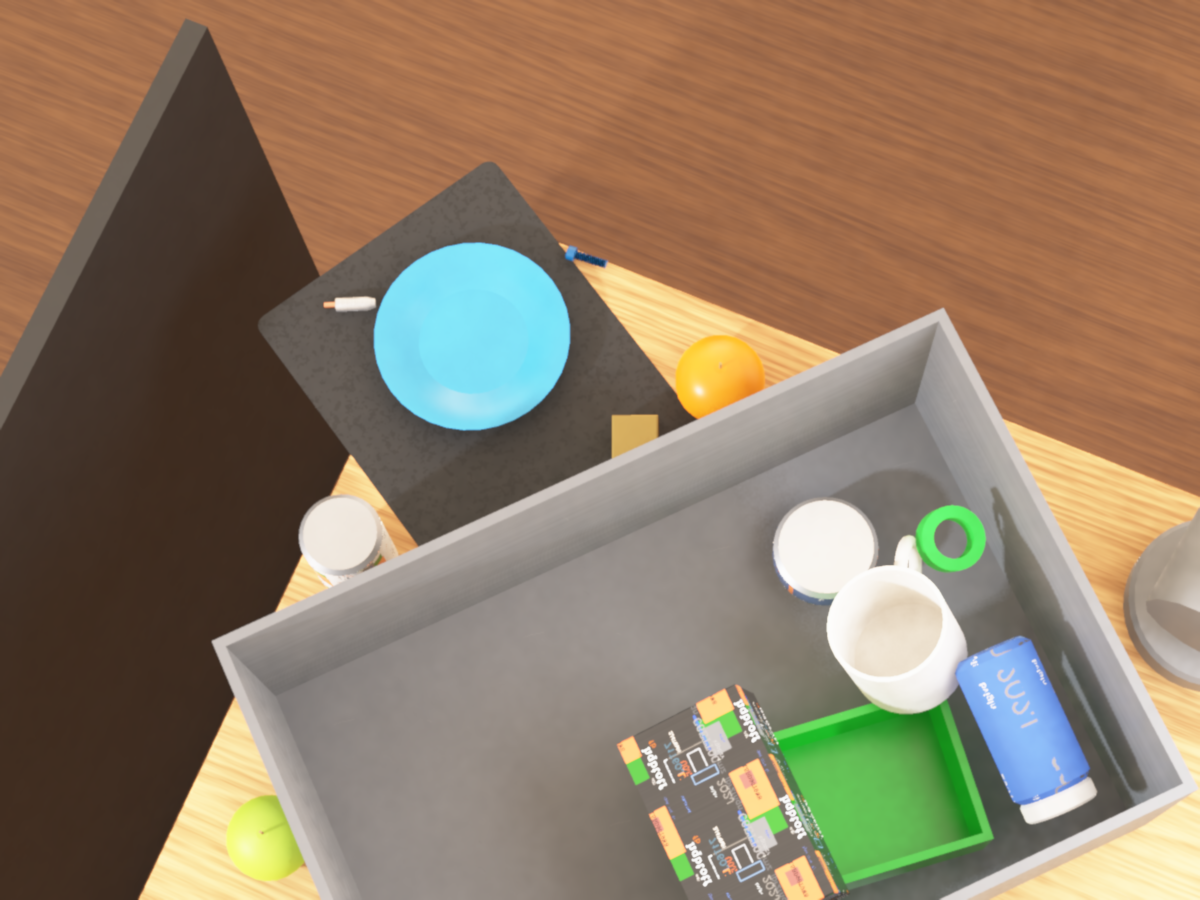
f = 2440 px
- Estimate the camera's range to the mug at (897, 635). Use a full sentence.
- The camera is separated from the mug at (897, 635) by 6.3 feet.
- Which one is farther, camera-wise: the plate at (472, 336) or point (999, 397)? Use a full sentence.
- Seen from the camera, of the plate at (472, 336) and point (999, 397) the further one is point (999, 397).
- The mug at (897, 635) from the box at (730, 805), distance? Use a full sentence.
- The box at (730, 805) lies at a distance from the mug at (897, 635) of about 0.7 feet.
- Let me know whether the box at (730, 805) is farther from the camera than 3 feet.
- yes
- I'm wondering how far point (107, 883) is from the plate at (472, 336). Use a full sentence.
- In the real scene, the plate at (472, 336) and point (107, 883) are separated by 3.2 feet, point to point.
